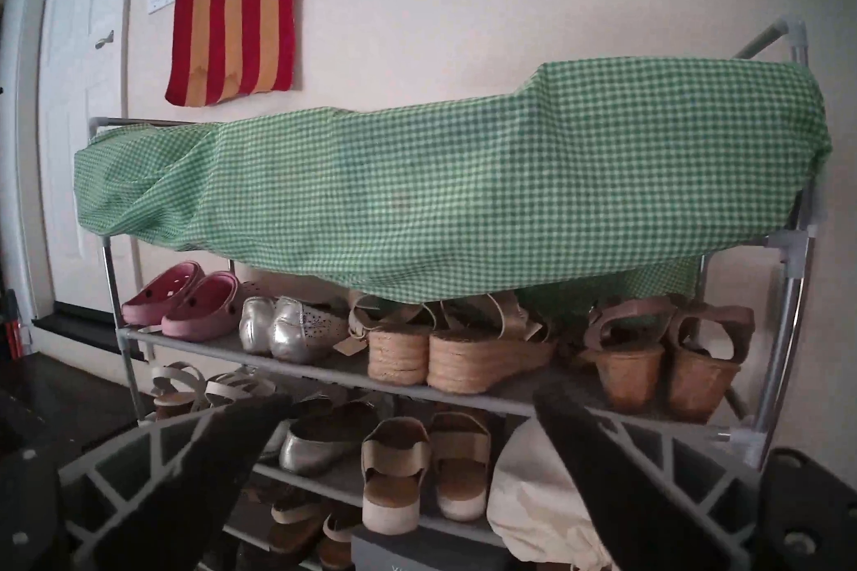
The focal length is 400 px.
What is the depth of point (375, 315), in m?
0.480
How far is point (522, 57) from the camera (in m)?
0.573
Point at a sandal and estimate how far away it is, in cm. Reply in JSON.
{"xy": [397, 452], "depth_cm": 48.6}
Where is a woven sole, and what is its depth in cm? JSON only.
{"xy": [466, 361], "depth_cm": 38.3}
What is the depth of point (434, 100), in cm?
64.0
